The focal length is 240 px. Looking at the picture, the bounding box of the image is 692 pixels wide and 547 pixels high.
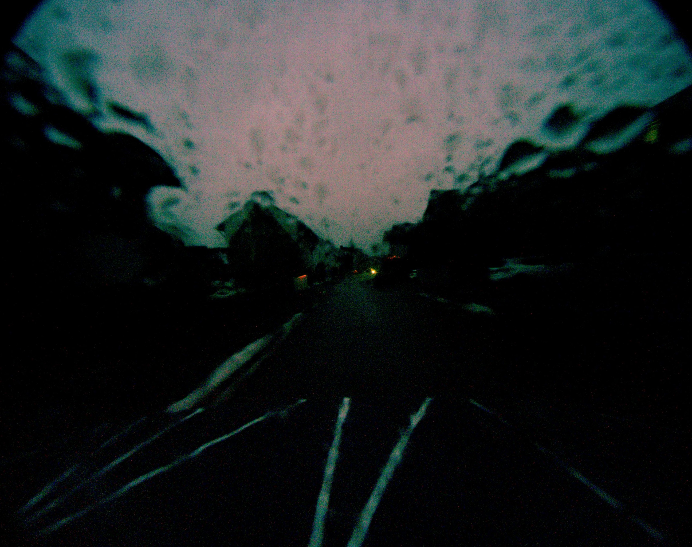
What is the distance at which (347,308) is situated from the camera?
11.6 meters

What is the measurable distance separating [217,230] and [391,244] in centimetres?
4216

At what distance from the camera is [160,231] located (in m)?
9.09

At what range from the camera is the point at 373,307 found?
11.4 m

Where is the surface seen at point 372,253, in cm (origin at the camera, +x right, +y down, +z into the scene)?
(478, -422, 4580)

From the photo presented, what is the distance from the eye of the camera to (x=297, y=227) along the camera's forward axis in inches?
1125

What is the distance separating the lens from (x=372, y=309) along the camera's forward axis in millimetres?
11081

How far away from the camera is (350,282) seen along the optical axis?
38.0m

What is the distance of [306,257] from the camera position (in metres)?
33.3

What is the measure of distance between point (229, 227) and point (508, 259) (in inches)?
1091

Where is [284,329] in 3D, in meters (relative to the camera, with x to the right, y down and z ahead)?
(-1.83, 1.53, 7.06)

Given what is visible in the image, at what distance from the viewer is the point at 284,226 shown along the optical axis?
93.6 ft

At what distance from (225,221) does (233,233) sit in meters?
1.60

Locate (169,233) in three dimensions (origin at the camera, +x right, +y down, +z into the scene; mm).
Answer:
(-6802, -1634, 9307)

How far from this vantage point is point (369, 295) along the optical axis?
57.5 feet
